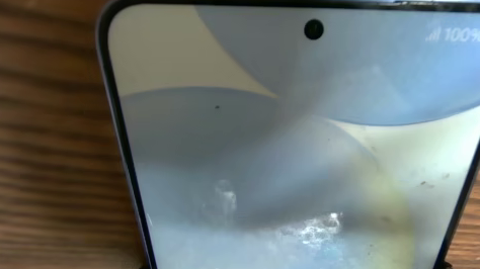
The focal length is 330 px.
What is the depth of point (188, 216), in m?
0.077
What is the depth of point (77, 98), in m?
0.070
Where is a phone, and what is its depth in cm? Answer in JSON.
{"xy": [307, 104], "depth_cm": 6.4}
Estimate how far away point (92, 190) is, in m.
0.082
